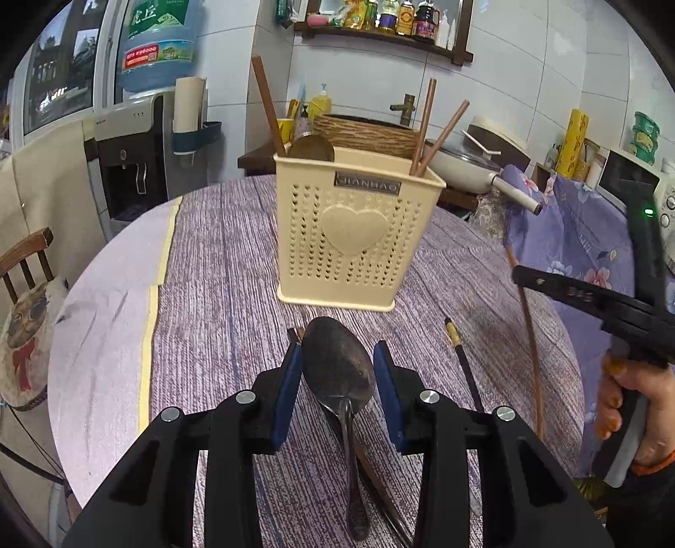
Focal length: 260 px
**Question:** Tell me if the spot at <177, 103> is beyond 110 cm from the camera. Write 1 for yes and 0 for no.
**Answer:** 0

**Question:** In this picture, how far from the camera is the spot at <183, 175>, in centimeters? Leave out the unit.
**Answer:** 67

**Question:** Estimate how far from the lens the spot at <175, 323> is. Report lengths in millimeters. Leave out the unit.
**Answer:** 230

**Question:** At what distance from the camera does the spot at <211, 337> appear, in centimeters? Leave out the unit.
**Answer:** 23

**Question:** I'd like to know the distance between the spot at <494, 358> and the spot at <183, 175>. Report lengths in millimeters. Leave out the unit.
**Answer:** 912

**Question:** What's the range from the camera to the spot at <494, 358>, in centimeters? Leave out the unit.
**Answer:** 25

